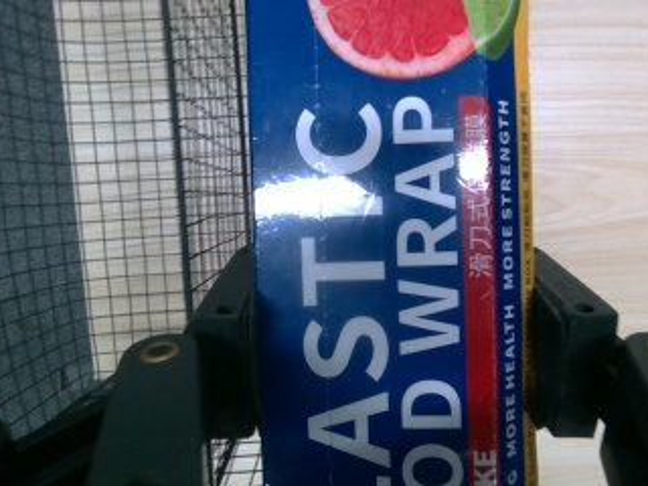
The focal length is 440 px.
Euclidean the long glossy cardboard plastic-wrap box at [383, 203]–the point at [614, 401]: 4.8 centimetres.
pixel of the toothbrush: Toothbrush not visible.
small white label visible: False.
